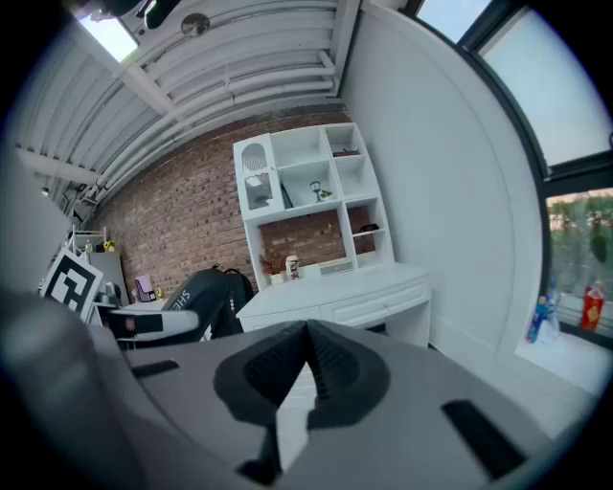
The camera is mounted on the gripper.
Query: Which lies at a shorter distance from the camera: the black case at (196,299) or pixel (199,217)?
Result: That's the black case at (196,299).
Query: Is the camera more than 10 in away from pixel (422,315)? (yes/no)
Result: Yes
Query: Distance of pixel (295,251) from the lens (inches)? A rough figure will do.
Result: Around 50 in.
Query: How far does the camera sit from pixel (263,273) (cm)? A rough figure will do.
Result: 105 cm.
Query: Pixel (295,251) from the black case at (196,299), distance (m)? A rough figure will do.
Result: That's roughly 1.10 m.
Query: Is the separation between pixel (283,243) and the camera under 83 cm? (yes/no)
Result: No
